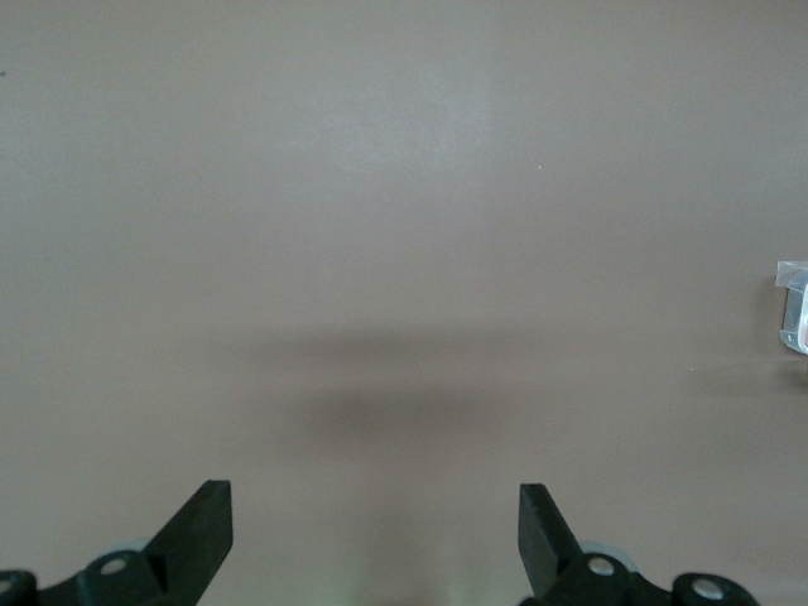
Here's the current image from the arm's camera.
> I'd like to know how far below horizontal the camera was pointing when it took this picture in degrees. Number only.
80
